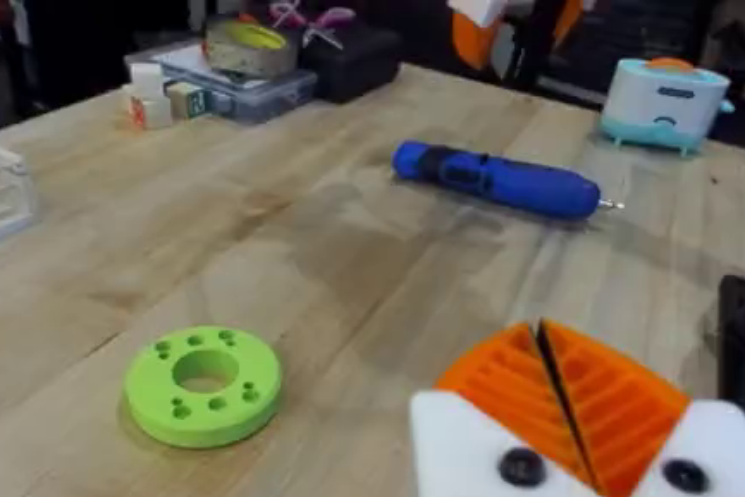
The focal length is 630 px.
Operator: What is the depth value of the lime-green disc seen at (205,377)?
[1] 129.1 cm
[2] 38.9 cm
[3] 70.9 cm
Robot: [2]
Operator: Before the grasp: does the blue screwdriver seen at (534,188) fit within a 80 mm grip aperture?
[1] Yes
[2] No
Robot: [1]
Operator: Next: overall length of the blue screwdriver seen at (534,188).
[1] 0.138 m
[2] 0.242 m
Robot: [2]
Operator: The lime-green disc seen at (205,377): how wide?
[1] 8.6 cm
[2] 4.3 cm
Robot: [1]
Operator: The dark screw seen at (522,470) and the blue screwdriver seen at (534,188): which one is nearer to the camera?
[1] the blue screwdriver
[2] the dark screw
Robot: [2]
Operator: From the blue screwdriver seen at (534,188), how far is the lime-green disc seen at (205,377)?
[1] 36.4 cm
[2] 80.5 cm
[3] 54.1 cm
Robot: [1]
